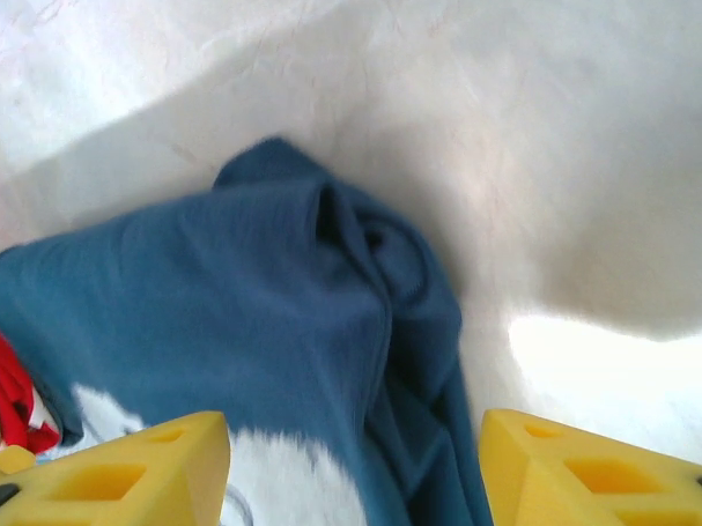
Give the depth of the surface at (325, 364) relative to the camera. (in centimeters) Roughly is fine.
I'd say 10 cm.
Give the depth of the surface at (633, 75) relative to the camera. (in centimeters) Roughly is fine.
I'd say 7 cm.
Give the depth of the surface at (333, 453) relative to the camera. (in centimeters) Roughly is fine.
I'd say 11 cm.
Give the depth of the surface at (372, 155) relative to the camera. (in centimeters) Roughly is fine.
I'd say 10 cm.
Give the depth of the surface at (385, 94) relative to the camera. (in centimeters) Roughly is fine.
I'd say 9 cm.
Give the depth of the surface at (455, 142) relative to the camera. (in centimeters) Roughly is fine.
I'd say 9 cm.
